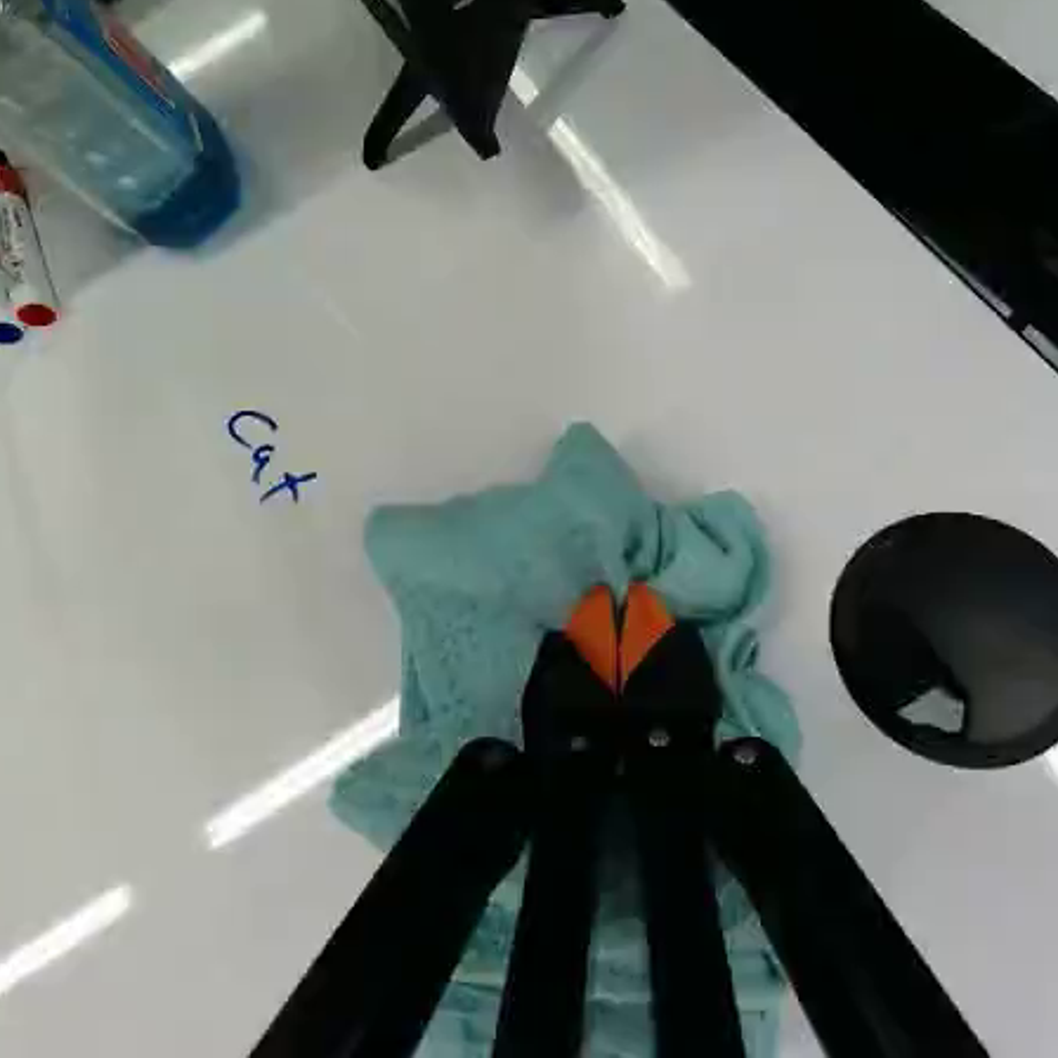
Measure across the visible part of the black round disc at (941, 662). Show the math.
Real size ≈ 8.9 cm
Opposite edges: (877, 726), (1051, 553)
Size in the image = √((1051 − 877)² + (726 − 553)²) = 245 px
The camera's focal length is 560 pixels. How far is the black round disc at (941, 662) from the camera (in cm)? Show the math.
Distance = focal length × real size ÷ size in the image = 560 × 8.9 ÷ 245 = 20.3 cm
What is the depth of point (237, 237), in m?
0.290
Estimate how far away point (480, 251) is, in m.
0.268
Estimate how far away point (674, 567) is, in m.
0.185
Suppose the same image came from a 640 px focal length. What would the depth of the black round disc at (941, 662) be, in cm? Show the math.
Distance = focal length × real size ÷ size in the image = 640 × 8.9 ÷ 245 = 23.2 cm
